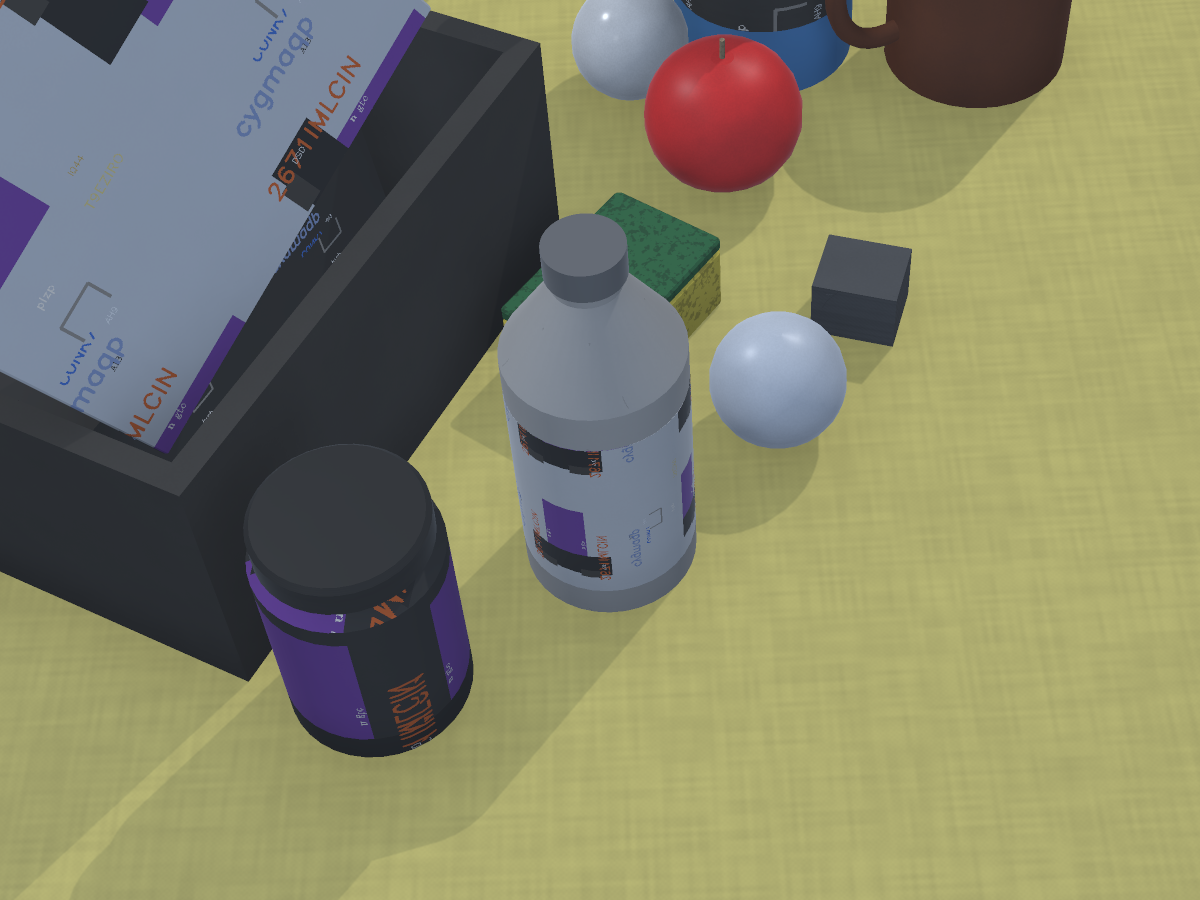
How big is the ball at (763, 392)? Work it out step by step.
Real size ≈ 5.5 cm
Edge pixels: (729, 427), (825, 331)
Apparent size = √((825 − 729)² + (427 − 331)²) = 136 px
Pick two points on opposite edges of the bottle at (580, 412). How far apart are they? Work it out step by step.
Real size ≈ 6.8 cm
Edge pixels: (506, 417), (691, 407)
Apparent size = √((691 − 506)² + (417 − 407)²) = 185 px
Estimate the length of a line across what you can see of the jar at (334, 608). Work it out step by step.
Real size ≈ 6.9 cm
Edge pixels: (266, 631), (453, 569)
Apparent size = √((453 − 266)² + (631 − 569)²) = 197 px
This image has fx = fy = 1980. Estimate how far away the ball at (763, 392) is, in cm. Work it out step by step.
Depth = focal length × real size ÷ apparent size = 1980 × 5.5 ÷ 136 = 80.1 cm
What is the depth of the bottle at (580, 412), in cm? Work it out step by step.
Depth = focal length × real size ÷ apparent size = 1980 × 6.8 ÷ 185 = 72.8 cm
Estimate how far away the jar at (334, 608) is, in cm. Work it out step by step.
Depth = focal length × real size ÷ apparent size = 1980 × 6.9 ÷ 197 = 69.4 cm
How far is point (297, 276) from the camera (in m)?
0.843
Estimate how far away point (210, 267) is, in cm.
70.9
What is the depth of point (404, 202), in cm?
76.4
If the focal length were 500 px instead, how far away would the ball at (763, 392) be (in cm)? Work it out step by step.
Depth = focal length × real size ÷ apparent size = 500 × 5.5 ÷ 136 = 20.2 cm
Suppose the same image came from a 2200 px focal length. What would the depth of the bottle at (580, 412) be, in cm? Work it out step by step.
Depth = focal length × real size ÷ apparent size = 2200 × 6.8 ÷ 185 = 80.9 cm
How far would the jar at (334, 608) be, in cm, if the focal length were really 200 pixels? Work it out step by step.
Depth = focal length × real size ÷ apparent size = 200 × 6.9 ÷ 197 = 7.0 cm
